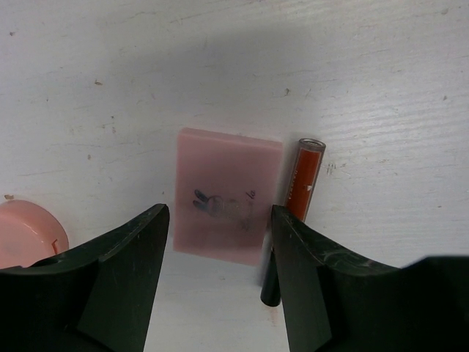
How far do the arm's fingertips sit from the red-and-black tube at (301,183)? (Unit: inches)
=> The gap is 1.7in.
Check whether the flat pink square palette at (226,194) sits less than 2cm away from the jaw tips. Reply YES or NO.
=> YES
